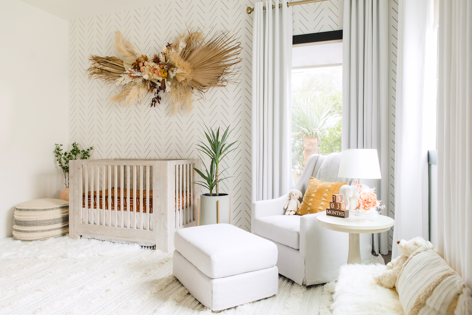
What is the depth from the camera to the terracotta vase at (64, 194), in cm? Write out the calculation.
Opposite edges: (67, 186), (67, 201)
Real span across the view: about 16.3 cm
Apparent span = 201 - 186 = 15 px
Focal length: about 290 px
Depth = focal length * real span / apparent span = 290 * 16.3 / 15 = 315.1 cm
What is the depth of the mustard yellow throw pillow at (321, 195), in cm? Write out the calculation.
Opposite edges: (296, 213), (347, 182)
Real span across the view: about 44.3 cm
Apparent span = sqrt((347 - 296)^2 + (213 - 182)^2) = 60 px
Depth = focal length * real span / apparent span = 290 * 44.3 / 60 = 214.1 cm
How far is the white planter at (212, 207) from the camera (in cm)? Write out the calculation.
Opposite edges: (214, 193), (214, 223)
Real span across the view: about 28.0 cm
Apparent span = 223 - 193 = 30 px
Depth = focal length * real span / apparent span = 290 * 28.0 / 30 = 270.7 cm
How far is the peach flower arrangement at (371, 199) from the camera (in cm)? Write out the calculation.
Opposite edges: (359, 206), (384, 206)
Real span across the view: about 14.6 cm
Apparent span = 384 - 359 = 25 px
Depth = focal length * real span / apparent span = 290 * 14.6 / 25 = 169.4 cm
